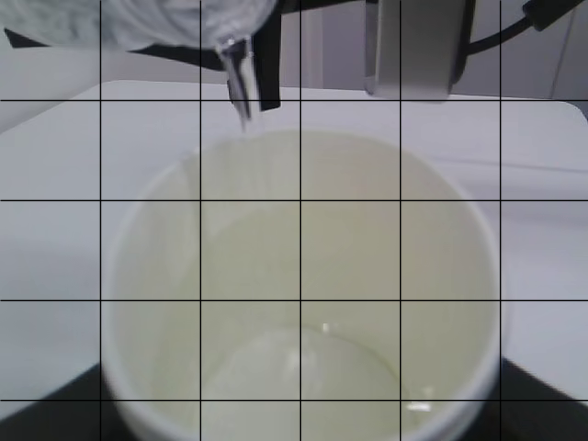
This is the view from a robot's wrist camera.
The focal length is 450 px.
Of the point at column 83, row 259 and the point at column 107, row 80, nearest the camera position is the point at column 83, row 259.
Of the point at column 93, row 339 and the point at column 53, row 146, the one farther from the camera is the point at column 53, row 146.
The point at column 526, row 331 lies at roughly 22.7 cm from the camera.
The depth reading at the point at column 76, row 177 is 38.8 cm.
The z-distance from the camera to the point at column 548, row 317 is 23.4 cm.
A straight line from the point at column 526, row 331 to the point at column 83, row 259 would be 26.1 cm long.
